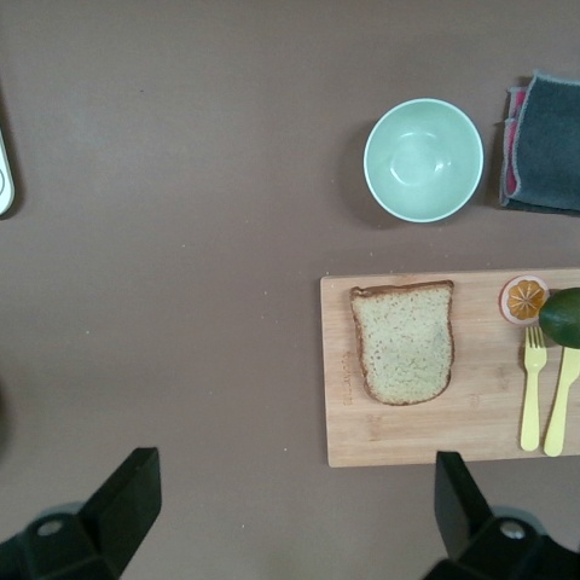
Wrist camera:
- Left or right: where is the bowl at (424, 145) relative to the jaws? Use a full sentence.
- To center on the bowl at (424, 145), the arm must translate right.
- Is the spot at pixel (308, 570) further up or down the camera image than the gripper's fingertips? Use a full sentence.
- The spot at pixel (308, 570) is further down in the camera image.
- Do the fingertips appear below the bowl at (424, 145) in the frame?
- Yes.
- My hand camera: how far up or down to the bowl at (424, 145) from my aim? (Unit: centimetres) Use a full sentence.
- Aligning the fingers with the bowl at (424, 145), as seen in the wrist camera, takes a vertical move of 17.5 cm up.
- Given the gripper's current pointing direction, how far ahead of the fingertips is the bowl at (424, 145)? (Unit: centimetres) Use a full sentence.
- Depth-wise, along the approach, the bowl at (424, 145) lies in front of the fingers by 35.3 cm.
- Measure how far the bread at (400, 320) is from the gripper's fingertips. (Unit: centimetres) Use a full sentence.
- The gap between the jaw tips and the bread at (400, 320) is about 37.4 cm.
